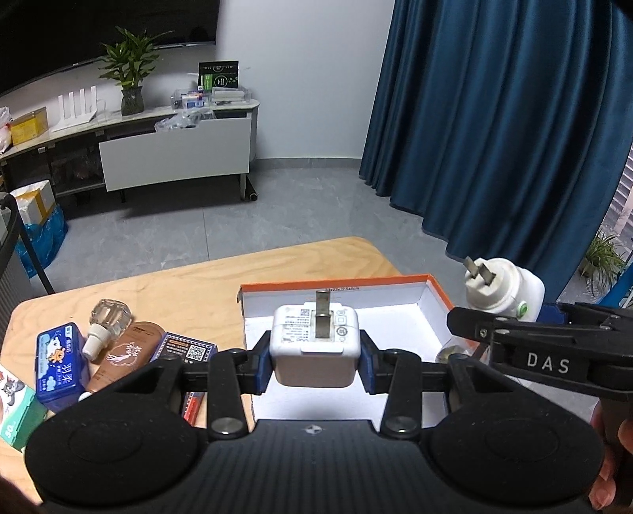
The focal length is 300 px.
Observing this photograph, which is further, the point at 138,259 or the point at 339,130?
the point at 339,130

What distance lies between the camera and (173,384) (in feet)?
0.25

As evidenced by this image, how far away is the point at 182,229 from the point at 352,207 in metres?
0.80

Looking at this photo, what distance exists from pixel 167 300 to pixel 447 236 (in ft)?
4.01

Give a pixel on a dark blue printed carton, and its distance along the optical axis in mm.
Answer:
[190,349], 257 mm

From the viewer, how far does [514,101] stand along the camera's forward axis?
72.6 cm

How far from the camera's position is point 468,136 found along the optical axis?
3.255ft

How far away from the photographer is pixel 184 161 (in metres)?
0.99

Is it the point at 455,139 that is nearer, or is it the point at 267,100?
the point at 455,139

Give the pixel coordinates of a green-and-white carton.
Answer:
(17, 414)

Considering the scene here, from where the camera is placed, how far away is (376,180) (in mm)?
1575

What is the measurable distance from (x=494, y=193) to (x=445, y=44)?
695 mm

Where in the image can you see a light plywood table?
(190, 285)

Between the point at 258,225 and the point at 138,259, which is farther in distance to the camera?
the point at 258,225

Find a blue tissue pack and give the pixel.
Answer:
(59, 362)

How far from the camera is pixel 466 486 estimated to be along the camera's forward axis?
1.47 inches

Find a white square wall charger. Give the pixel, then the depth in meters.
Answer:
(315, 344), 0.119 meters

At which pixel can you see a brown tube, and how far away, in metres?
[126, 354], 0.233 metres

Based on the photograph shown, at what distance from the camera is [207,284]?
0.35 metres

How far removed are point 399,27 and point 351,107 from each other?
0.58m

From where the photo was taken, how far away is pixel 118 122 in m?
0.86

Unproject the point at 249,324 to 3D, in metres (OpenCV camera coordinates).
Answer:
(-0.072, 0.058, 0.311)

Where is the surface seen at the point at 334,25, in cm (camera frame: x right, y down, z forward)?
(10.3, -128.3, 115.2)
